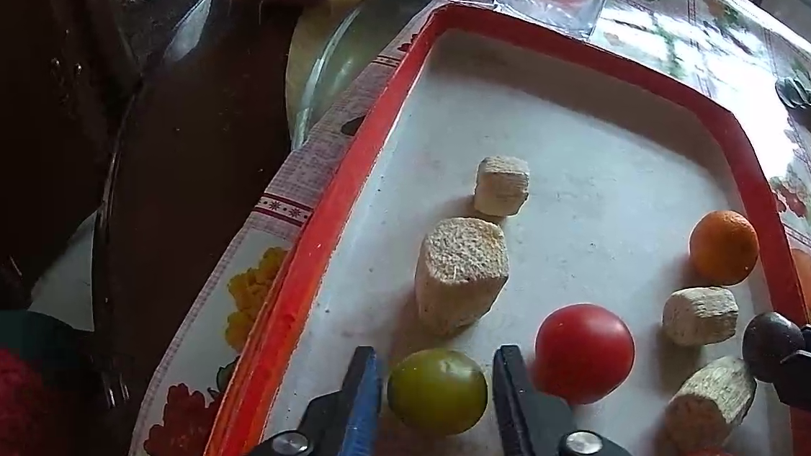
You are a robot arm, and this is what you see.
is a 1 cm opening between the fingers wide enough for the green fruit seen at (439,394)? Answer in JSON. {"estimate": false}
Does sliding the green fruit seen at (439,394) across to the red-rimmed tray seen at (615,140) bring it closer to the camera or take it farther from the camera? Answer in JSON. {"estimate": "farther"}
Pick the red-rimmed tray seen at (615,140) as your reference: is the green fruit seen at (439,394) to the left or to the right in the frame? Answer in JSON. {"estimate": "left"}
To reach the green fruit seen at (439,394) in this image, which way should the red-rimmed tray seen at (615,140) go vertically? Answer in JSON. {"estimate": "down"}
